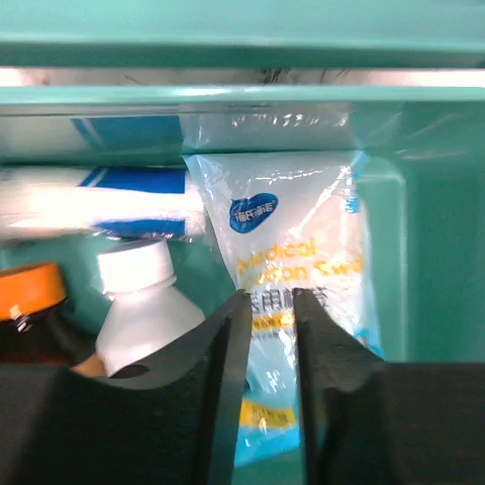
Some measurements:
Input: If the arm is centered on the white bottle seen at 149,315 and needs to be centered on the lid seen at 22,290, does it move right or left in the camera view?
Output: left
Input: Which of the lid or the white bottle seen at 149,315 would come nearer the other if slid leftward in the camera's view?
Output: the white bottle
